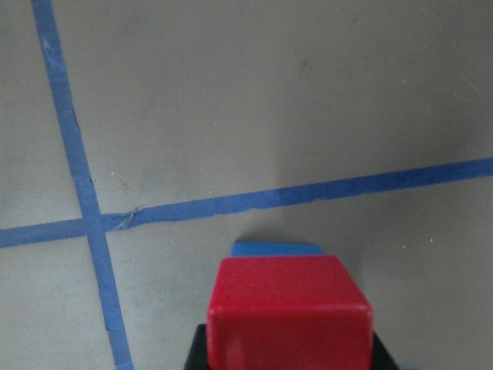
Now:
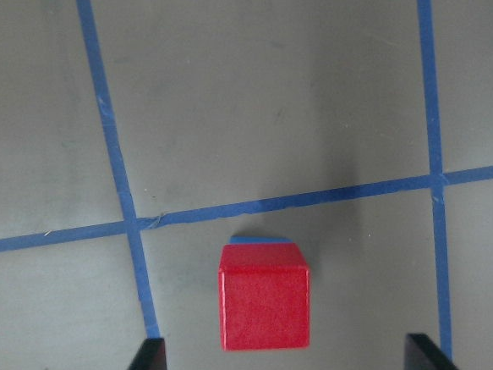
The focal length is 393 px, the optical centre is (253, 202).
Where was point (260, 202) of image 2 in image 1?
[276, 193]
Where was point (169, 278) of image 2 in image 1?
[148, 300]
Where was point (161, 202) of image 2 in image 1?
[136, 192]
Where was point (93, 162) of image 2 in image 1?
[37, 134]
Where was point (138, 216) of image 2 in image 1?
[102, 211]
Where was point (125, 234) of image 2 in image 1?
[85, 237]
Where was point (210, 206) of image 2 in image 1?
[204, 197]
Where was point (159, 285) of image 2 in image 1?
[134, 309]
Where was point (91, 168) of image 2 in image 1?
[35, 143]
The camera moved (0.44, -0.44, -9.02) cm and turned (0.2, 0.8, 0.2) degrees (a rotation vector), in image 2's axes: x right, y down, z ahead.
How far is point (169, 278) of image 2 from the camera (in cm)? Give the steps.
In image 1: (148, 300)
Lens distortion: small
Without the rotation = (148, 300) rotated by (-0.2, -0.8, -0.2) degrees = (142, 302)
Parallax in x = 142 - 169 = -27 px
Pixels from centre = 142 - 253 = -111 px
Depth = (focal length * move right - pixels from centre * move ahead) / parallax = (393 * 0.44 - (-111) * (-9.02)) / (-27) = (172.92 - 1001.22) / (-27) = -828.3 / (-27) = 30.7 cm
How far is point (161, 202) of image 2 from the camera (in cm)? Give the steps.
In image 1: (136, 192)
Lens distortion: small
Without the rotation = (136, 192) rotated by (-0.2, -0.8, -0.2) degrees = (130, 194)
Parallax in x = 130 - 161 = -31 px
Pixels from centre = 130 - 253 = -123 px
Depth = (focal length * move right - pixels from centre * move ahead) / parallax = (393 * 0.44 - (-123) * (-9.02)) / (-31) = (172.92 - 1109.46) / (-31) = -936.54 / (-31) = 30.2 cm
